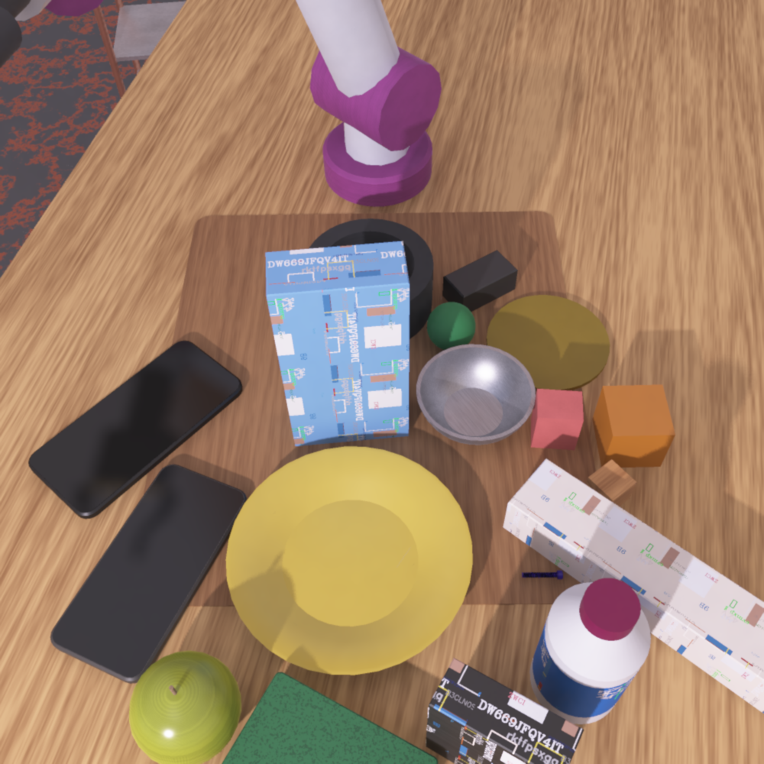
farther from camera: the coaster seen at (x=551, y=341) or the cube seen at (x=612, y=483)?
coaster
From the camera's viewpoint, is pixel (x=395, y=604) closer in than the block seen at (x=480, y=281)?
yes
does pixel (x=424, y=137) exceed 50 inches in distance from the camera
no
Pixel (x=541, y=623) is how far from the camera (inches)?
23
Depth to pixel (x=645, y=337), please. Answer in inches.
28
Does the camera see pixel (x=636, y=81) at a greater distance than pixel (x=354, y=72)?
yes
